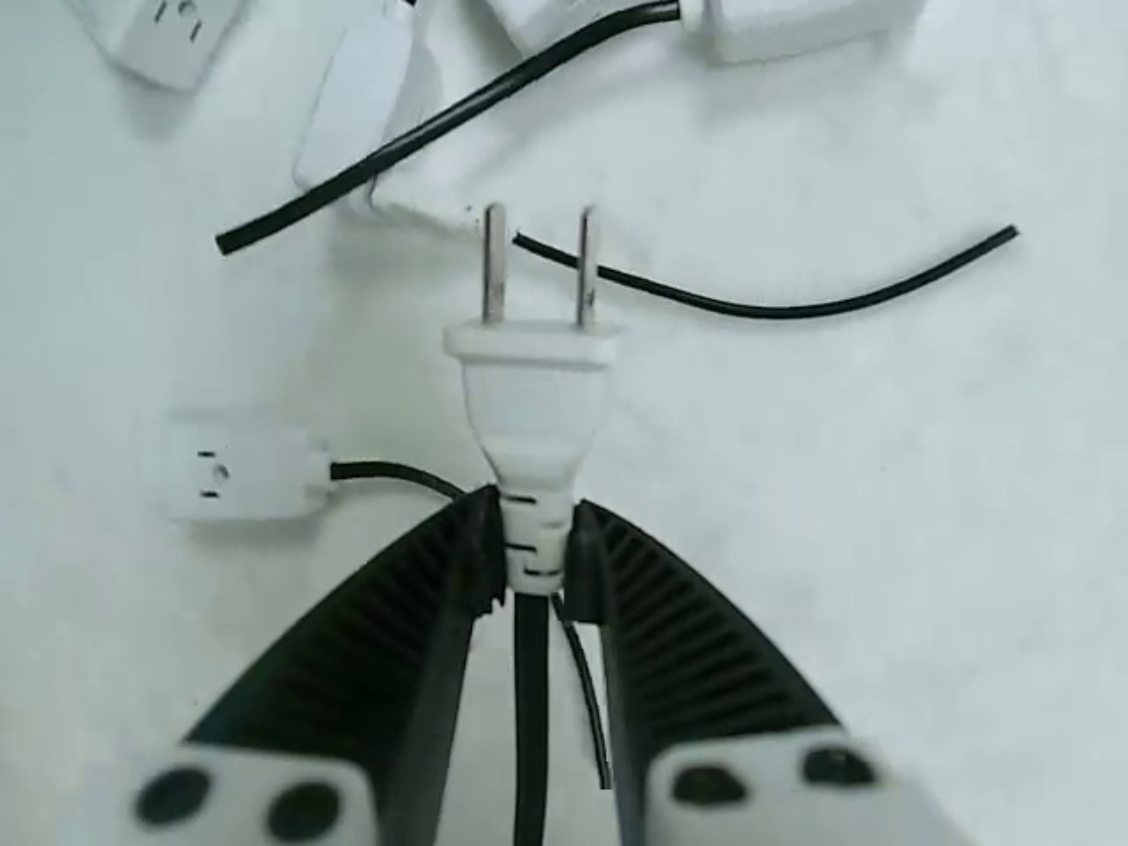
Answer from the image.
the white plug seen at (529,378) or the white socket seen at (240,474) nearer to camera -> The white plug, by the look of it.
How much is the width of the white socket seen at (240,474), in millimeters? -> roughly 32 millimeters
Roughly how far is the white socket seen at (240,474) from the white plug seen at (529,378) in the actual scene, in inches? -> Best guess: 6.7 inches.
